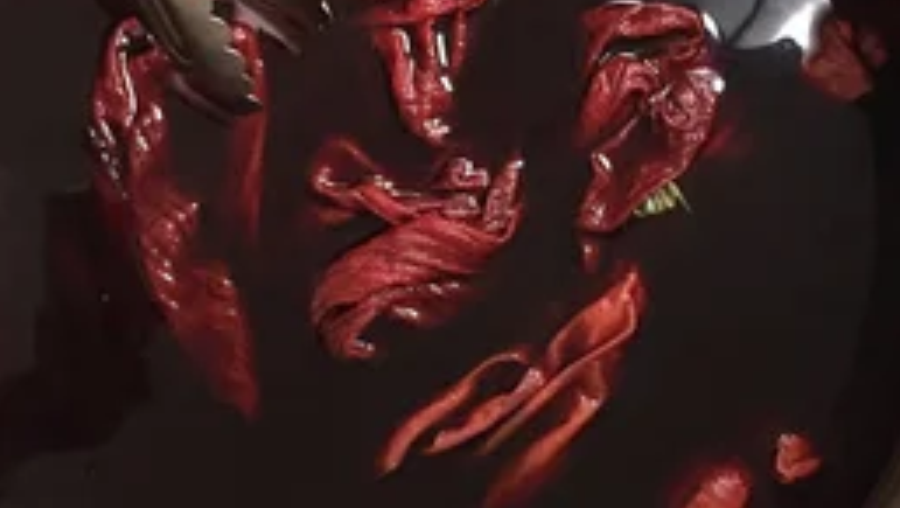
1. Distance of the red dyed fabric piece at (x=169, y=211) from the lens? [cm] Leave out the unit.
92.9
